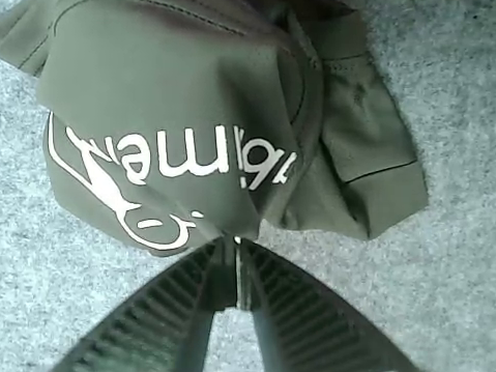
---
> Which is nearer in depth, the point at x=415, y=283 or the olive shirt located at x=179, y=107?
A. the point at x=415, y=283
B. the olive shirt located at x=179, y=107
B
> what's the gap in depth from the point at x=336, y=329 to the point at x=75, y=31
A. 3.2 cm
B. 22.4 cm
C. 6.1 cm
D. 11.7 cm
C
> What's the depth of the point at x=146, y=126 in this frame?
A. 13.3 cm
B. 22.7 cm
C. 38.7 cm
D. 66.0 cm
A
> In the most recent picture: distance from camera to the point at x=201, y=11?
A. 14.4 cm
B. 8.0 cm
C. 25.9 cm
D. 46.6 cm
A
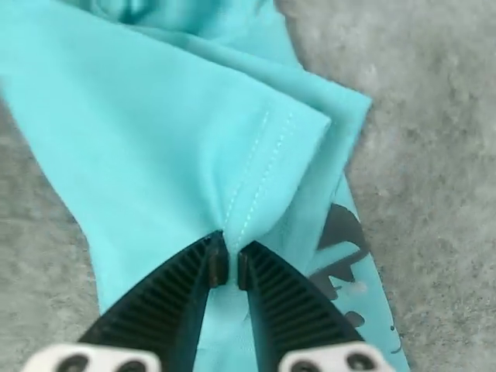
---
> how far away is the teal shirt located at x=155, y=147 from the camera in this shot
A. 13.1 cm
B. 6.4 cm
A
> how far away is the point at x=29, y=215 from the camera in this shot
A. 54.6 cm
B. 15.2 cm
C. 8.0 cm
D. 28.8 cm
B
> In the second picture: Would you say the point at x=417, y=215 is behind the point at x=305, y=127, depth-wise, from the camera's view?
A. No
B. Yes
B
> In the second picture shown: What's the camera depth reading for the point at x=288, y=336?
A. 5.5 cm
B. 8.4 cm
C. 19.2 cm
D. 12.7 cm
B
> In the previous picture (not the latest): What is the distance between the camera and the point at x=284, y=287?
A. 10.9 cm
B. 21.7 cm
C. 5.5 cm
A
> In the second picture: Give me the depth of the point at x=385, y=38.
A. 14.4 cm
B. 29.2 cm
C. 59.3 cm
A
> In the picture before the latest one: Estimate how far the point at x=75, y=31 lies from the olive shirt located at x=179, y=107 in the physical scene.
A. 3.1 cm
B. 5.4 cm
B
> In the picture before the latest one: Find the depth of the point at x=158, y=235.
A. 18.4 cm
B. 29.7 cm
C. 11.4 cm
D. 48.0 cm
A
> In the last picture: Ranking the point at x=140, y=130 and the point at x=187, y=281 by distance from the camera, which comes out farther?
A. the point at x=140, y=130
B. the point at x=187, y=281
A
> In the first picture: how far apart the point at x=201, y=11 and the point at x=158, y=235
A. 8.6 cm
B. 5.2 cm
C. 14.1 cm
A
